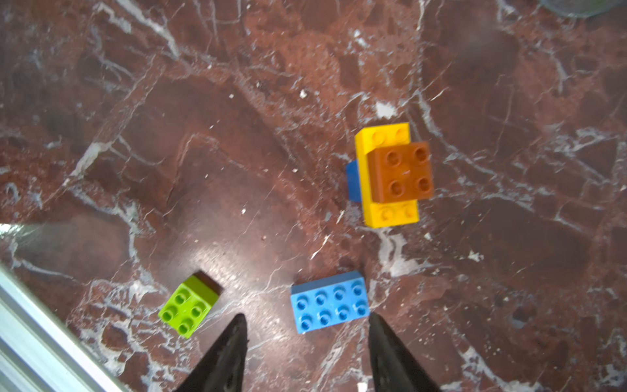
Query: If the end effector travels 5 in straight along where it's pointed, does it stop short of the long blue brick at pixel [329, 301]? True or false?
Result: False
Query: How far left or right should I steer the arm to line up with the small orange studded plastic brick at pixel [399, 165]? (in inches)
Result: 2.1 in right
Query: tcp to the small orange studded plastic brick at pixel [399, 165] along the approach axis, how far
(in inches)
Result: 2.4 in
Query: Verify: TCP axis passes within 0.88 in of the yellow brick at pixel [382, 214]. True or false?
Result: False
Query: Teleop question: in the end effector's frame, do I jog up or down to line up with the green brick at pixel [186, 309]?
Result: Down
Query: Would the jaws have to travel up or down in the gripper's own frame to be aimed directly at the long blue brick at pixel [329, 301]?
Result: Down
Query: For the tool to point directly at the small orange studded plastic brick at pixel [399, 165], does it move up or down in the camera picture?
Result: Up
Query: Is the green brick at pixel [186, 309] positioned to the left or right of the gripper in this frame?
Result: Left
